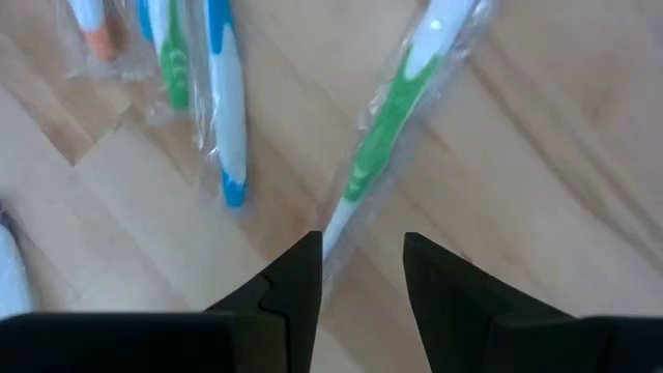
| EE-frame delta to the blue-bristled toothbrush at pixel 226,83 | Left by 2 inches / up by 2 inches / forward by 2 inches |
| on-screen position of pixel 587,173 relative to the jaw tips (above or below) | Above |
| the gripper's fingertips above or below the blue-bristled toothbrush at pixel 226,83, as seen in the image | Below |
